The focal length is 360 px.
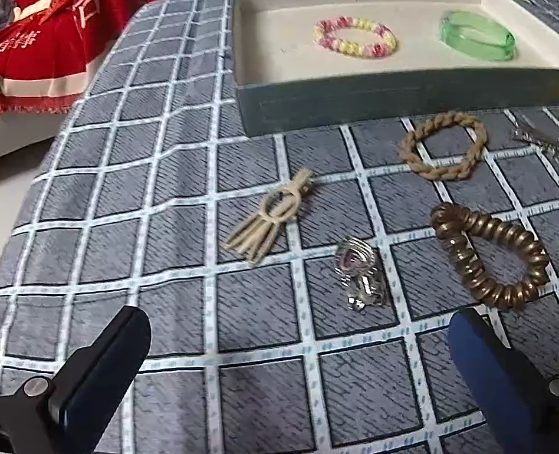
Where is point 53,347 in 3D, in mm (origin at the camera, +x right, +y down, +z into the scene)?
(-109, 59, 144)

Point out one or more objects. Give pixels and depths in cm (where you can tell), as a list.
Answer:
- silver clip [358, 274]: 15.1 cm
- bronze coiled bracelet [489, 263]

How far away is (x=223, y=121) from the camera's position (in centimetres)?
22.4

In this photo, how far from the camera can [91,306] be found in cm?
15.7

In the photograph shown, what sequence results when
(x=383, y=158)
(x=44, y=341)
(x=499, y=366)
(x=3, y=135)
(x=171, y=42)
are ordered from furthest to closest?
(x=3, y=135), (x=171, y=42), (x=383, y=158), (x=44, y=341), (x=499, y=366)

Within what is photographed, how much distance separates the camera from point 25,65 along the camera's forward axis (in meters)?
0.729

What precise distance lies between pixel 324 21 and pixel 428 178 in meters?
0.185

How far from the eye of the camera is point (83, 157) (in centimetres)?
22.0

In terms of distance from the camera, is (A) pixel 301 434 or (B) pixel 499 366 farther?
(A) pixel 301 434

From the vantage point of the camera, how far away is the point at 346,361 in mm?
130

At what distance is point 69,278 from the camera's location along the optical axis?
0.168 meters

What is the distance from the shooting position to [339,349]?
0.437ft

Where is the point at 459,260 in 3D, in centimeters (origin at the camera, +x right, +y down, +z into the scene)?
(7.2, 1.4, 13.3)

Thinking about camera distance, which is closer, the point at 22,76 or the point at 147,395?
the point at 147,395

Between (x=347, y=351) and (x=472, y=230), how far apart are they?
79 mm

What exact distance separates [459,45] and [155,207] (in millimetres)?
260

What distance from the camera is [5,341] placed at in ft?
0.470

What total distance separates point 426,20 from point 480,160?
0.195 meters
